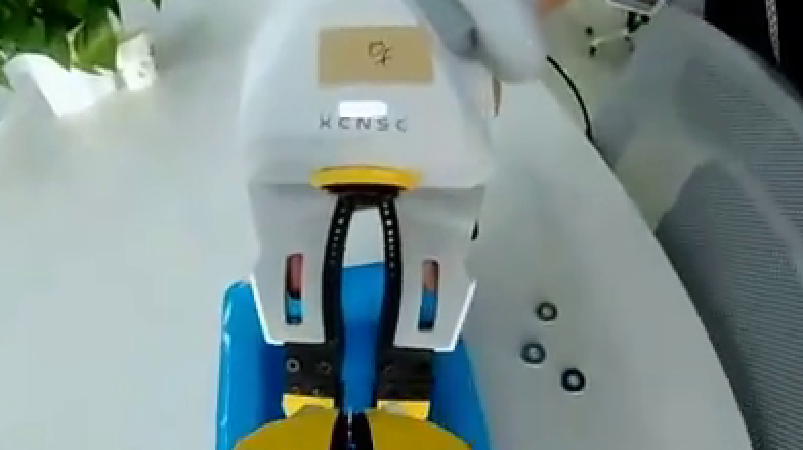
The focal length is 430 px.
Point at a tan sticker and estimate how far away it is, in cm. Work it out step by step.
Position in the image: (355, 56)
Edge pixels: (318, 56), (431, 56)
Span in the image = 431 − 318 = 113 px
True span ≈ 2.5 cm
Distance = focal length × true span ÷ span in the image = 430 × 2.5 ÷ 113 = 9.5 cm
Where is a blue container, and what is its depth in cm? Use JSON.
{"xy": [250, 377], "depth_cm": 22.2}
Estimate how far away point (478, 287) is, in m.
0.277
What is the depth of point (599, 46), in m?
2.101
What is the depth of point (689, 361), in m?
0.210
